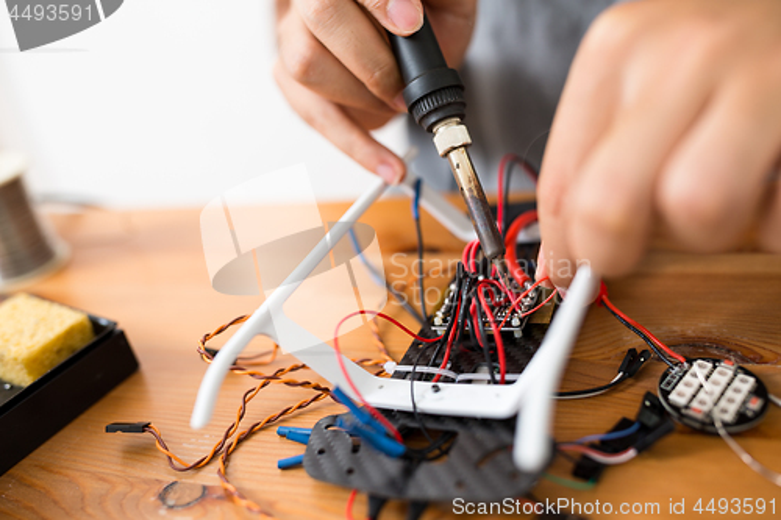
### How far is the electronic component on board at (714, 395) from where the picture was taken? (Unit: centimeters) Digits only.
24

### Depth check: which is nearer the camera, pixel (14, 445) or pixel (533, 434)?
pixel (533, 434)

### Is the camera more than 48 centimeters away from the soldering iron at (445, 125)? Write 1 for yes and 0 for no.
0

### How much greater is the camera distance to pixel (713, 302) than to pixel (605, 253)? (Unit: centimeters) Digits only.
10

